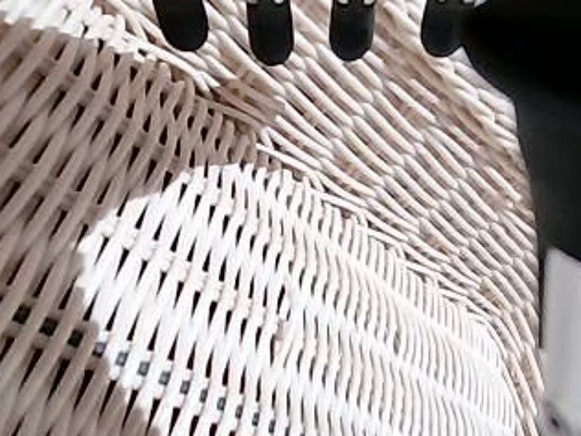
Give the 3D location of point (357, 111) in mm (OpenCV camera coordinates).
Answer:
(23, -36, 195)

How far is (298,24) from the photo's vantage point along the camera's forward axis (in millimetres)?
174

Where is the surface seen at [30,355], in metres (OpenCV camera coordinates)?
(-0.049, 0.026, 0.109)

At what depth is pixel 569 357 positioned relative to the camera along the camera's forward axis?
0.245 feet

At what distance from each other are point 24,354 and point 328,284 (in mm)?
102

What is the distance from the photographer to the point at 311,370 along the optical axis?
167 millimetres

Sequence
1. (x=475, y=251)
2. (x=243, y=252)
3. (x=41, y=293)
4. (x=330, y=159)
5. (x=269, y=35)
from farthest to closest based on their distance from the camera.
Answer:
(x=475, y=251)
(x=330, y=159)
(x=243, y=252)
(x=269, y=35)
(x=41, y=293)

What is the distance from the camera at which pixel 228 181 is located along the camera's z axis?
17.1 cm

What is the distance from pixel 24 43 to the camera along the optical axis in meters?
0.133

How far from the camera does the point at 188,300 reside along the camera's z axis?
0.466ft

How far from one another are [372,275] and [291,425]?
3.01 inches

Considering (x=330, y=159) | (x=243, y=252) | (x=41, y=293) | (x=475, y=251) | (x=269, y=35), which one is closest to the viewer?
(x=41, y=293)

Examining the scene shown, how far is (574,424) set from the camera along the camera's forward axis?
7.9cm

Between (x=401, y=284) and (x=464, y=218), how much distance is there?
3.8cm

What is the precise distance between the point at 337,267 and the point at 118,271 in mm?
87

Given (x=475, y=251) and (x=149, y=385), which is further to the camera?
(x=475, y=251)

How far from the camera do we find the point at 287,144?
196 mm

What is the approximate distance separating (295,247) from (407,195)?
6.0 cm

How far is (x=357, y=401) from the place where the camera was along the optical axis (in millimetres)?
177

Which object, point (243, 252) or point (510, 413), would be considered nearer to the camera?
point (243, 252)

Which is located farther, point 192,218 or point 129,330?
point 192,218

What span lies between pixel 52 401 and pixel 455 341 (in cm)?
17.2

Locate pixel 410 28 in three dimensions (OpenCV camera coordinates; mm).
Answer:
(37, -59, 178)
